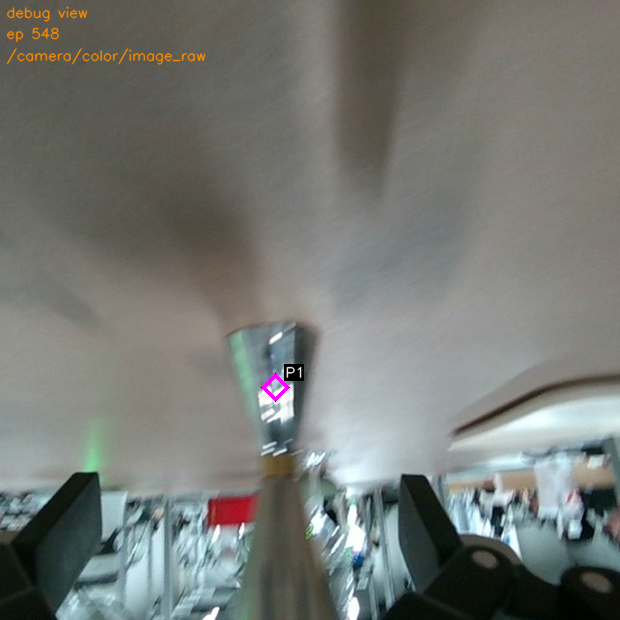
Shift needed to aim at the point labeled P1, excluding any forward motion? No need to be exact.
Right 1 cm and up 3 cm
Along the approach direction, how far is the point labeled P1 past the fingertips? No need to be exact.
Roughly 4 cm
